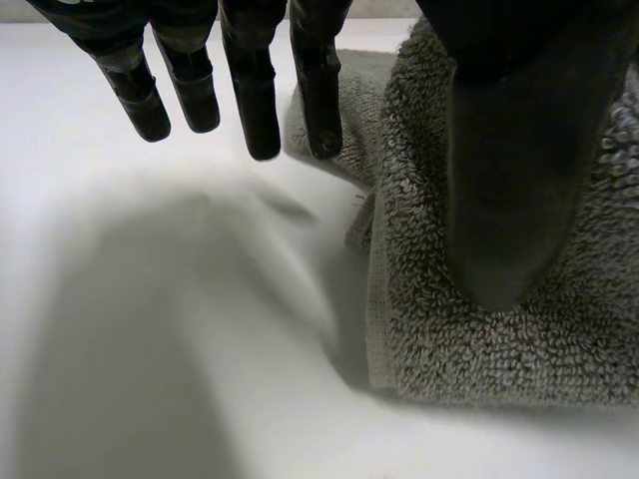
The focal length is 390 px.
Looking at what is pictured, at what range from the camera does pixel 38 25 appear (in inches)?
18.00

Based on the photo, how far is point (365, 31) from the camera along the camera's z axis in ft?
2.155

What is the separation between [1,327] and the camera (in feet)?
0.564

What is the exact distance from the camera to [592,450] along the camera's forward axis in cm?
17.3

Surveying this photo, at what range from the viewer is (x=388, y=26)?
72.1cm

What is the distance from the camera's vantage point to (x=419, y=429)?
0.168 meters
